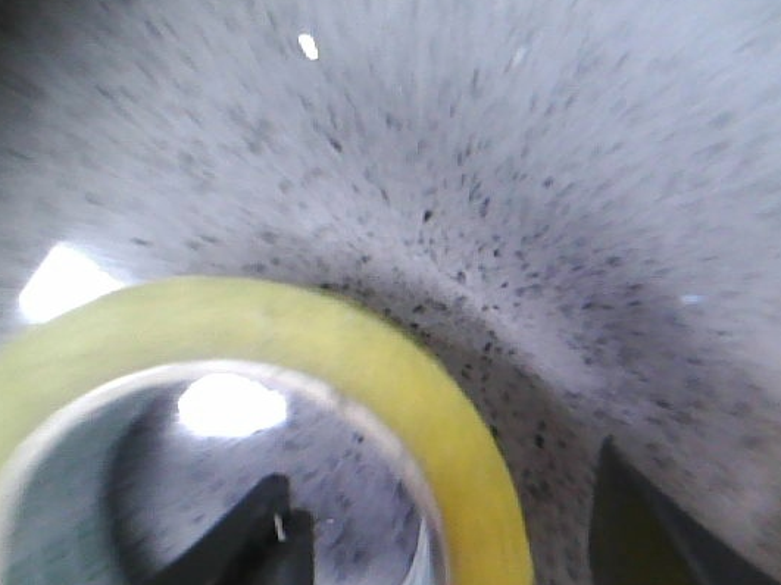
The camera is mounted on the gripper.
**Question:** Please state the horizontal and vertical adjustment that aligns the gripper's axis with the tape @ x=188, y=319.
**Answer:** left 4 cm; up 3 cm

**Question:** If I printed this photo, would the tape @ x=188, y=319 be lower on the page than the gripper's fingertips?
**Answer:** no

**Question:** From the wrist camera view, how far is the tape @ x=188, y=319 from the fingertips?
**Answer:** 6 cm

